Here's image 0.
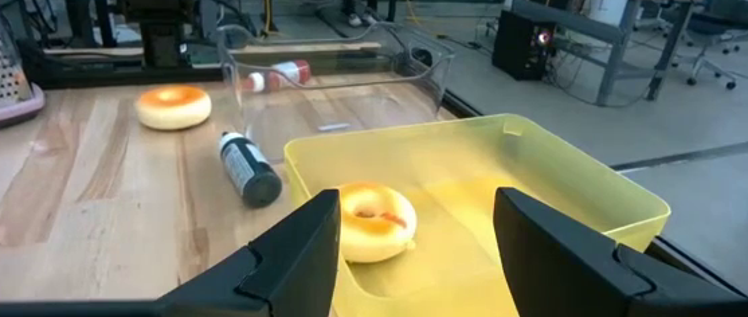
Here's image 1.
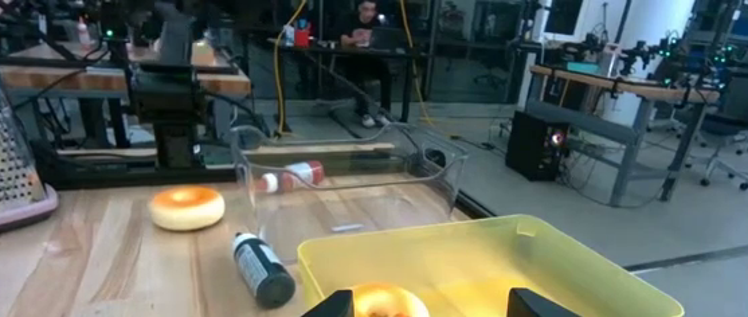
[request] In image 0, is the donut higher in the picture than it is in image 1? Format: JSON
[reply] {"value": "yes"}
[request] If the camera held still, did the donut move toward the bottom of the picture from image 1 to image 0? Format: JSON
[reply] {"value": "no"}
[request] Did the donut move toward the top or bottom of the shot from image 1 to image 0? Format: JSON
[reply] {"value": "top"}
